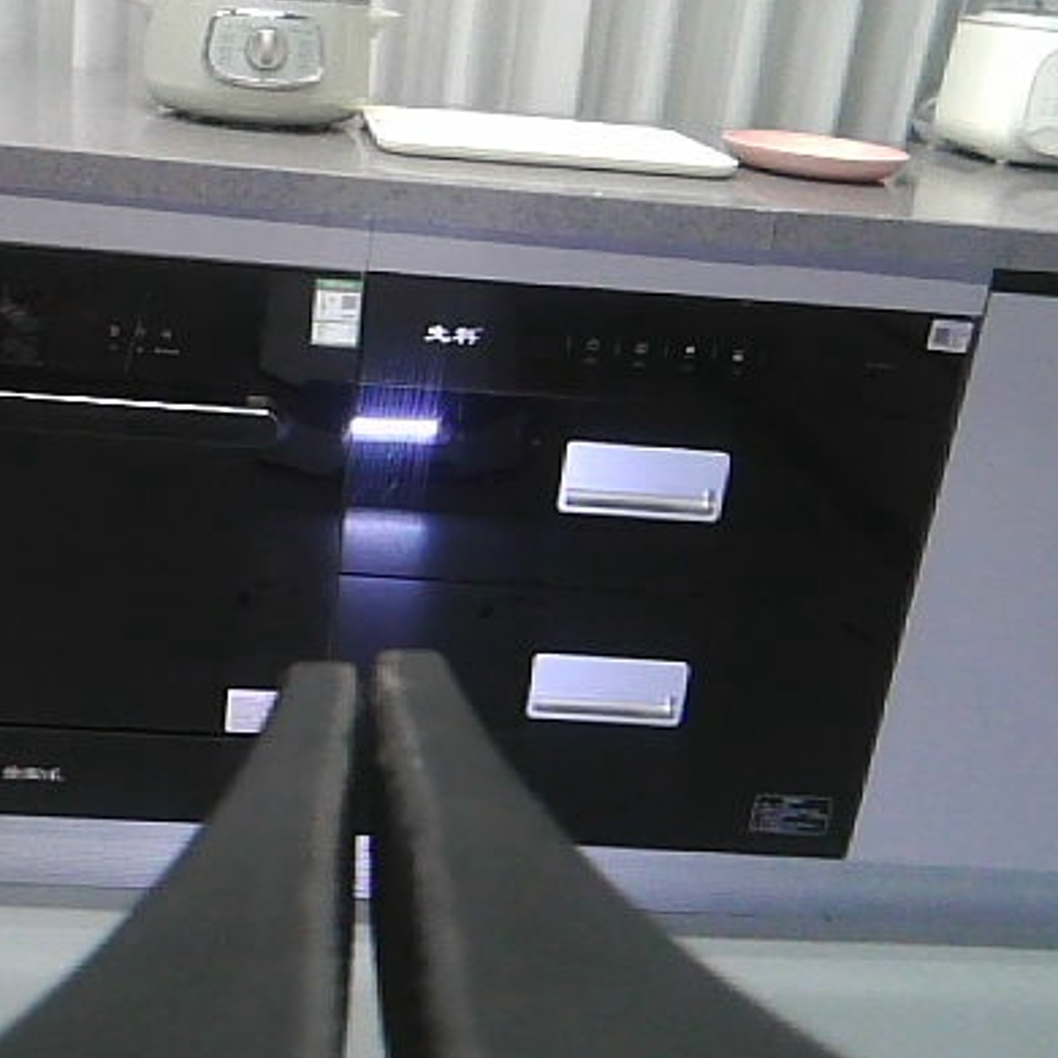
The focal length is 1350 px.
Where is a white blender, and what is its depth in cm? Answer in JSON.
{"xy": [1045, 66], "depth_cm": 159.4}
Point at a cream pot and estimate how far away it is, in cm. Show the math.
Pixel: (250, 52)
Edge pixels: (145, 40), (368, 65)
Apparent size = sqrt((368 - 145)^2 + (65 - 40)^2) = 224 px
Real size ≈ 23.1 cm
Depth = focal length * real size / apparent size = 1350 * 23.1 / 224 = 139.2 cm
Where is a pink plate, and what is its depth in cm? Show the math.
Pixel: (779, 153)
Edge pixels: (724, 143), (898, 168)
Apparent size = sqrt((898 - 724)^2 + (168 - 143)^2) = 176 px
Real size ≈ 17.5 cm
Depth = focal length * real size / apparent size = 1350 * 17.5 / 176 = 134.2 cm
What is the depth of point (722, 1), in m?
1.78
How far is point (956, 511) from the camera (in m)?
1.33
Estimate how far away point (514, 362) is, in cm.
126.5
